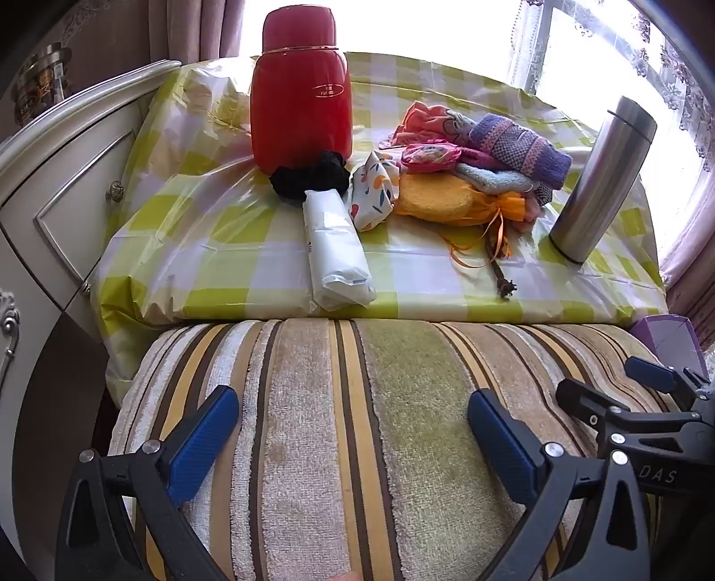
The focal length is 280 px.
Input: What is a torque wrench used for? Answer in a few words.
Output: Tightening bolts to a set torque
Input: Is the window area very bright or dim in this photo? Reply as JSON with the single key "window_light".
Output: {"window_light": "very bright"}
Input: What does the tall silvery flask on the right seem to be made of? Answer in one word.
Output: Metal
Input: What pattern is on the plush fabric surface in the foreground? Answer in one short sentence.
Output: It has stripes in beige, green, brown and yellow.
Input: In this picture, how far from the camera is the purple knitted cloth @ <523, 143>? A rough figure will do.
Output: About 237mm
